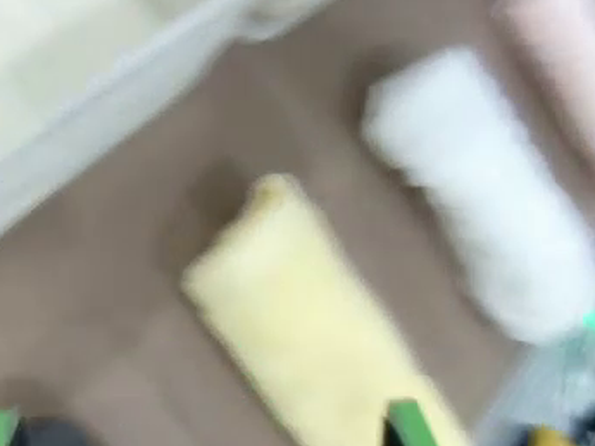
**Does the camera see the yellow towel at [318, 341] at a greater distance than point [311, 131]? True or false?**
false

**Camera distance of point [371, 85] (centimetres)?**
Close to 44.6 centimetres.

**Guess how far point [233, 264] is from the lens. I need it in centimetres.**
Estimated at 30.6 centimetres.

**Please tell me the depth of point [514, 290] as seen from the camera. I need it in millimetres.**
It's about 408 millimetres away.

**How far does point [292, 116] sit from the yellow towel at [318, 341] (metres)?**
Best guess: 0.162 metres.

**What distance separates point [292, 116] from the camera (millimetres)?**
410 millimetres, roughly.

